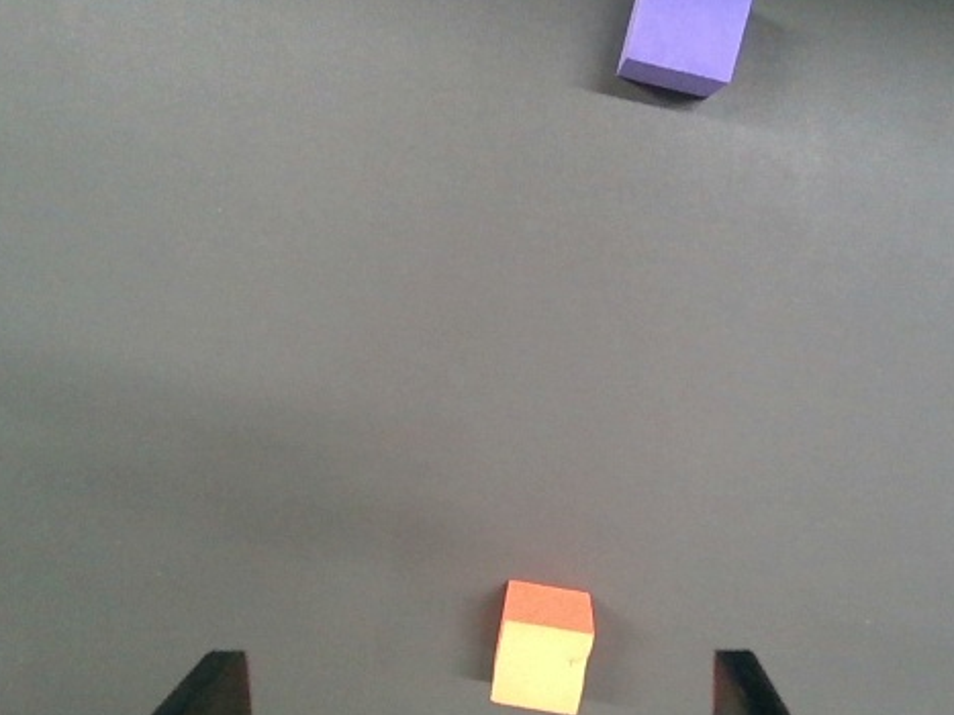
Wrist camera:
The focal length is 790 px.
Where, right or left, would the purple block at 689,21 be in a top-bottom flipped copy of the picture?
right

If a cloth is pulled across the picture starting from the right edge, which gets covered first: the purple block at 689,21 or the orange block at 544,646?
the purple block

